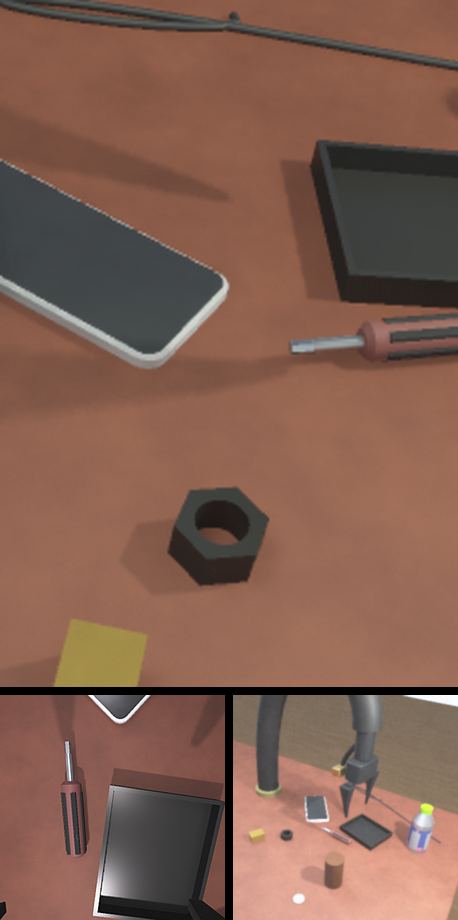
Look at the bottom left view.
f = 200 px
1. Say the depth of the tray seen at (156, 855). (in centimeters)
In camera coordinates, the tray seen at (156, 855) has a depth of 19.3 centimeters.
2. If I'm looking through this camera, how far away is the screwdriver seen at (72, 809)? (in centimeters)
The distance between the lens and the screwdriver seen at (72, 809) is 17.3 centimeters.
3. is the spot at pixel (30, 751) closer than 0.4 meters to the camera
Yes
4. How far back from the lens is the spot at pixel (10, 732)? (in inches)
The distance from the camera to the spot at pixel (10, 732) is 7.2 inches.
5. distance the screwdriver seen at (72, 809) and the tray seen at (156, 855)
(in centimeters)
In the real scene, the screwdriver seen at (72, 809) and the tray seen at (156, 855) are separated by 9.2 centimeters, point to point.
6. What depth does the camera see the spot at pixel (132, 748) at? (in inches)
The spot at pixel (132, 748) is at a depth of 7.1 inches.
